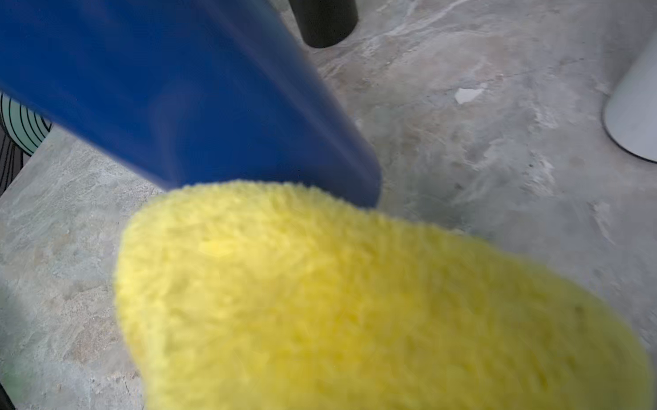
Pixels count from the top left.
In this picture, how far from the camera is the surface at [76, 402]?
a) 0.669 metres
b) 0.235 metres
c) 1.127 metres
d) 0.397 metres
b
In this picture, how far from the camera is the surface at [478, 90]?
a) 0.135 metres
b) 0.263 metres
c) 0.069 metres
b
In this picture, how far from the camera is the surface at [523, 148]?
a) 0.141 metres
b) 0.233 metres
b
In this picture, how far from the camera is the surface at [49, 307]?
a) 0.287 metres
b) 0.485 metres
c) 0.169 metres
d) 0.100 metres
a
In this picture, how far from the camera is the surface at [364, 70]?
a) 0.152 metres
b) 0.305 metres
b
